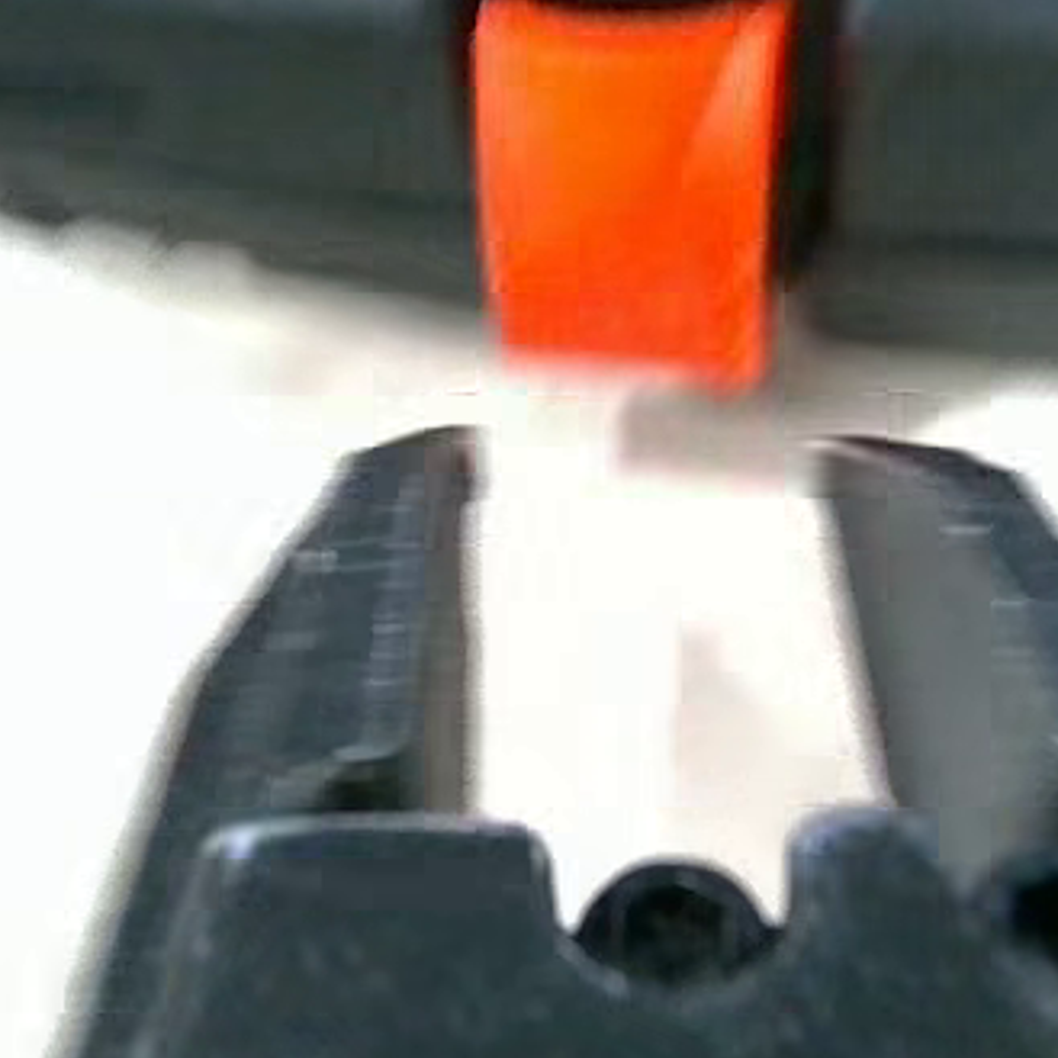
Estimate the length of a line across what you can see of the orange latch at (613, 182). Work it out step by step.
True size ~ 2.5 cm
Endpoints: (481, 173), (770, 193)
Apparent size = sqrt((770 - 481)**2 + (193 - 173)**2) = 290 px
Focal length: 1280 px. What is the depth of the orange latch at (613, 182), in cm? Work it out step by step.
Depth = focal length * true size / apparent size = 1280 * 2.5 / 290 = 11.0 cm
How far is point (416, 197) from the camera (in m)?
0.129
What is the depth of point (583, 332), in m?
0.116
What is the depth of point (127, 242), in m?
0.172
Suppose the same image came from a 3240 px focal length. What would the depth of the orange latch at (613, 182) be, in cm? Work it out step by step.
Depth = focal length * true size / apparent size = 3240 * 2.5 / 290 = 27.9 cm
